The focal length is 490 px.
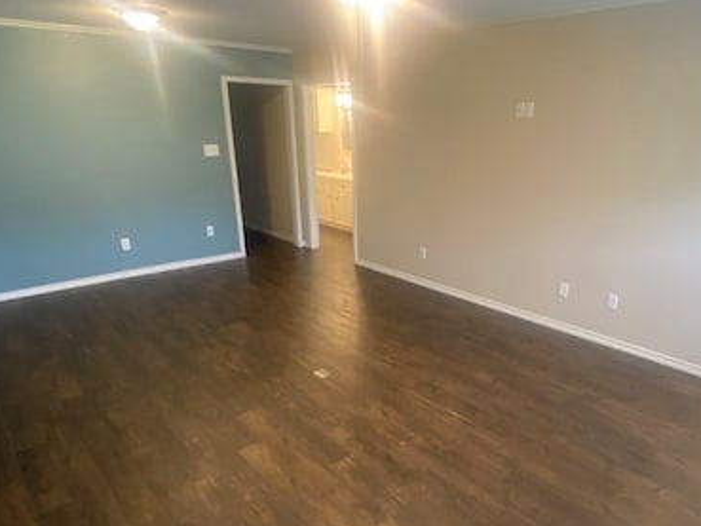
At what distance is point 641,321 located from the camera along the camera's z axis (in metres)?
3.49

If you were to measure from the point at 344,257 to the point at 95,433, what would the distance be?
3885mm

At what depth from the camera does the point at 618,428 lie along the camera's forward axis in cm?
268

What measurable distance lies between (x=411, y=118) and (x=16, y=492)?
13.7ft

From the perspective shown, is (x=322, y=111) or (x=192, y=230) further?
(x=322, y=111)

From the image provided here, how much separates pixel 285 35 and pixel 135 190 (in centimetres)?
221

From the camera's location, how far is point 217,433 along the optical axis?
276cm

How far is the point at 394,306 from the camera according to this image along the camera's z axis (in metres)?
4.62

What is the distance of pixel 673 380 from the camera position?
10.4 feet

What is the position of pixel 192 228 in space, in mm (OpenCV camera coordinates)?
(-1787, -346, 5928)

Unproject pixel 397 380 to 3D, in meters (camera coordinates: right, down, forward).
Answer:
(0.33, 0.81, 3.27)

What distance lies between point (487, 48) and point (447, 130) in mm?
727

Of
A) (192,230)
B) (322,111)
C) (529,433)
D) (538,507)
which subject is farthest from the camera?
(322,111)

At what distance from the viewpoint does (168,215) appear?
226 inches

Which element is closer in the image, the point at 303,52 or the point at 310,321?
the point at 310,321

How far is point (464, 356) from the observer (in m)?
3.61

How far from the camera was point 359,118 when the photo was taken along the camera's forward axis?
18.1 feet

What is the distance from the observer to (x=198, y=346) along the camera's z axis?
3.85 m

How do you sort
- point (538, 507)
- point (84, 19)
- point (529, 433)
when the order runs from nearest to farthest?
point (538, 507) → point (529, 433) → point (84, 19)

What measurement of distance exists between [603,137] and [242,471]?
3.23m

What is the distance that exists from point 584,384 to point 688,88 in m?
1.97

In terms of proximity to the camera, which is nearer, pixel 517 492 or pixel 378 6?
pixel 517 492

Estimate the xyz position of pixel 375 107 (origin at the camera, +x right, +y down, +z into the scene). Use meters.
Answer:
(0.28, -1.56, 5.30)
